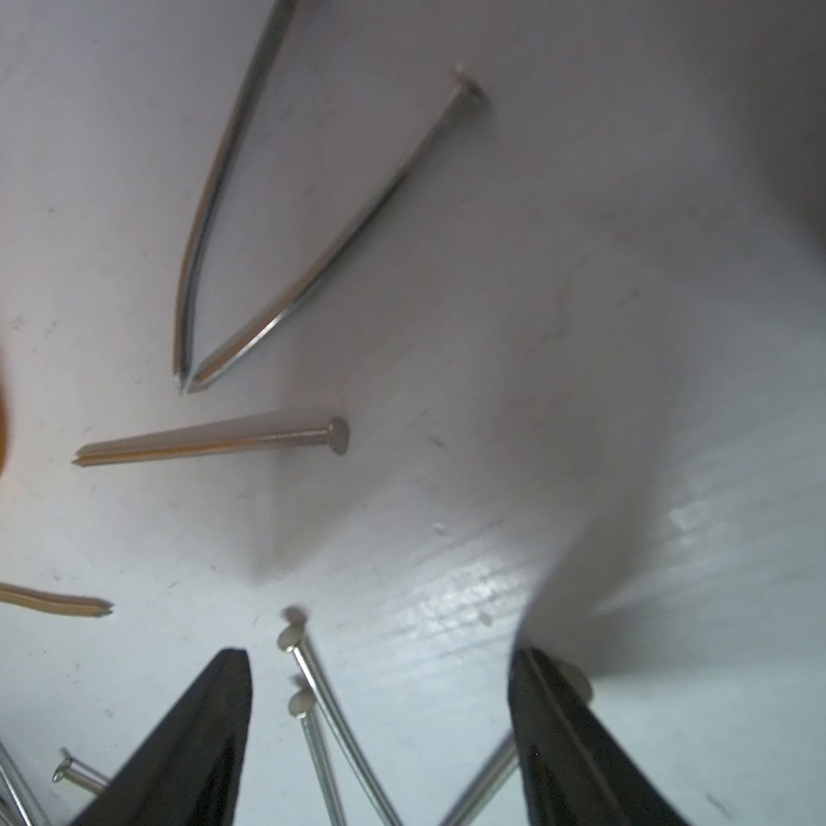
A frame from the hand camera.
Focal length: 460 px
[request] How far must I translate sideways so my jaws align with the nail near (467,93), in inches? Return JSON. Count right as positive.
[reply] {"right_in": 0.5}
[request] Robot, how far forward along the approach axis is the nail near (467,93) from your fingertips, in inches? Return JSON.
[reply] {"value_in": 0.8}
